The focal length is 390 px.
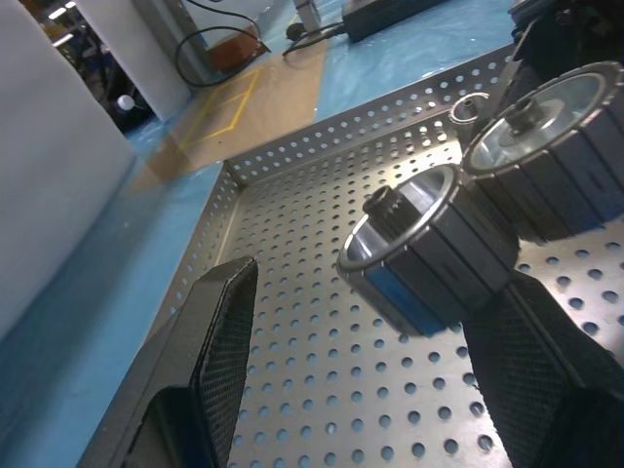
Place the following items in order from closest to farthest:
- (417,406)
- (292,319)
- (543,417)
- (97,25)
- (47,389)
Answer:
1. (543,417)
2. (417,406)
3. (292,319)
4. (47,389)
5. (97,25)

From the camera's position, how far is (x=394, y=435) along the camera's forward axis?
0.182m

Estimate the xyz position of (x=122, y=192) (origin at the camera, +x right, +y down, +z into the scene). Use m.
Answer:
(-0.323, -0.077, 0.650)

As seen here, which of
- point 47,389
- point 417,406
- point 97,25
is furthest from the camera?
point 97,25

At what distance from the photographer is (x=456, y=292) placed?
7.2cm

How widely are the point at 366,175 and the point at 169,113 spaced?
0.654 meters

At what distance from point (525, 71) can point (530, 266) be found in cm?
11.4

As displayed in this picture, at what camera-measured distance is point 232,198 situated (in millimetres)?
430

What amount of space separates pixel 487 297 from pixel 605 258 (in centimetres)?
17.0

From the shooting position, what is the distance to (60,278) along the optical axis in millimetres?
511

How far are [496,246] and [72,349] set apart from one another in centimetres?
41.8

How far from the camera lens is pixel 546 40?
5.40 inches

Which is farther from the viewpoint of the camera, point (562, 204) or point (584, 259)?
point (584, 259)

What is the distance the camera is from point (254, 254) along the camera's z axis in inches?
13.57

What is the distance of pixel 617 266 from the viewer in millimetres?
189

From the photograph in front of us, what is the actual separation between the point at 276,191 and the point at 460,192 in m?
0.348

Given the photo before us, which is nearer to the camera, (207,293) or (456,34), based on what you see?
(207,293)

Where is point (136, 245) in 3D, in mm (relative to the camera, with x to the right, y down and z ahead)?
(-219, 10, 478)

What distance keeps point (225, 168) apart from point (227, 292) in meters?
0.381

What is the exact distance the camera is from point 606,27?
0.130 m

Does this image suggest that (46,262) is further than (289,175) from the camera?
Yes

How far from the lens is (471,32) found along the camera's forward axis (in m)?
0.478

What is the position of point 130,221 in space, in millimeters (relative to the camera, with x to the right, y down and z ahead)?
(-259, -22, 543)
